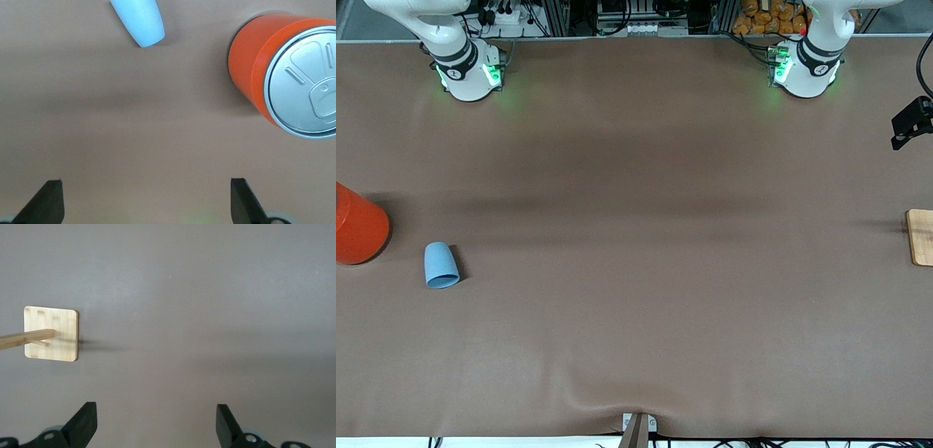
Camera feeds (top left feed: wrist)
How far does the TCP still need to travel forward to reach the level of the cup near (308, 82), in metres? -> 0.232 m
For a straight-on approach to the cup near (308, 82), what lateral and vertical repositioning does the gripper need first, in metres? -> 0.210 m to the right, 0.029 m up
